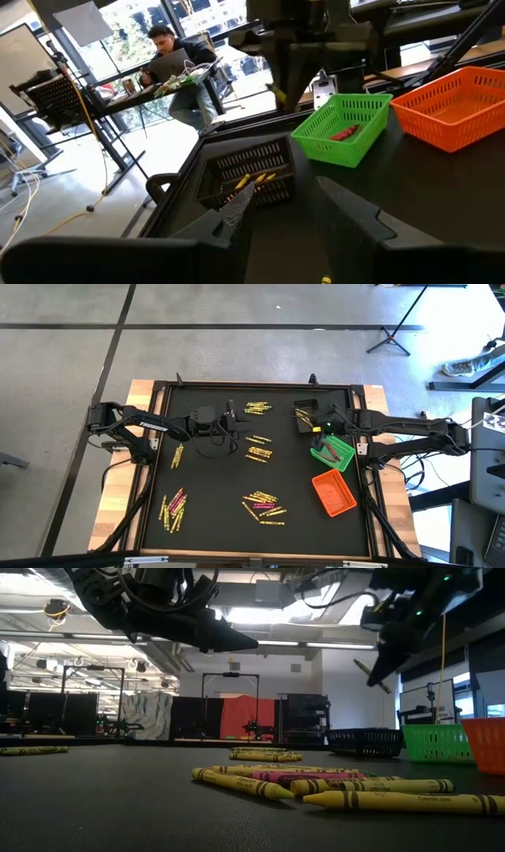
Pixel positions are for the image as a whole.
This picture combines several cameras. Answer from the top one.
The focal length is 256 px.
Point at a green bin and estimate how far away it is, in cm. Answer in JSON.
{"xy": [340, 129], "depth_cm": 48.4}
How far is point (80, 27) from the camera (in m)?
2.734
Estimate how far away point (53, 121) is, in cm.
195.9
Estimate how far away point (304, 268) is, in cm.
28.1
